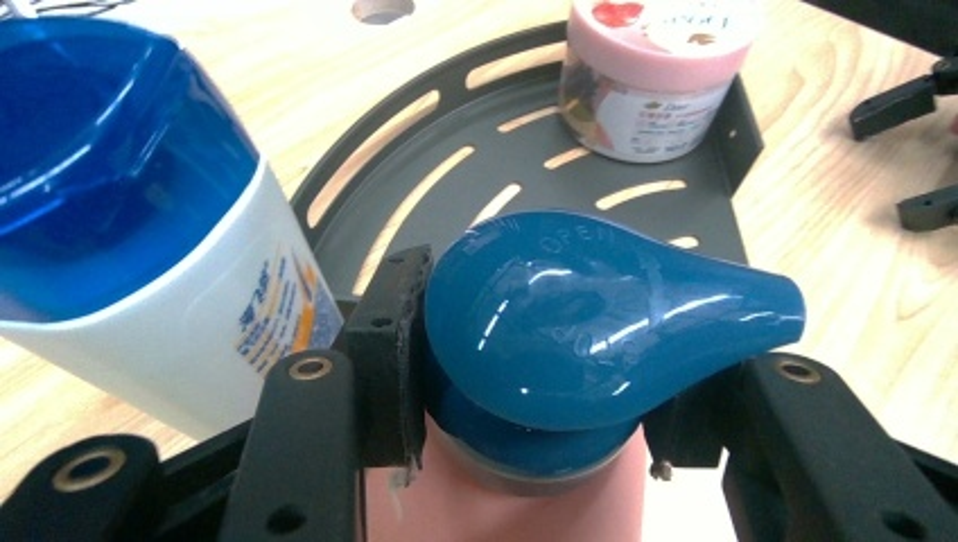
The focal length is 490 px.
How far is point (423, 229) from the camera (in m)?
0.259
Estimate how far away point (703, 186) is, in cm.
27.7
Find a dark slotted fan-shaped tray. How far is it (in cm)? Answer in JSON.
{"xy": [459, 152], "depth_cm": 29.2}
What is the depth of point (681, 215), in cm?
26.5
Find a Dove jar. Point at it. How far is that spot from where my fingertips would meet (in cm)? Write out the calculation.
Where the fingertips would meet: pixel (520, 303), depth ≈ 11.4 cm
Dove jar: pixel (656, 53), depth ≈ 22.9 cm
Forward = object depth − fingertip depth = 22.9 − 11.4 = 11.5 cm
Right of the fingertips ≈ 7.4 cm
Down from the fingertips ≈ -11.0 cm
Distance = √(forward² + right² + down²) = √(11.5² + 7.4² + (-11.0)²) = 17.6 cm
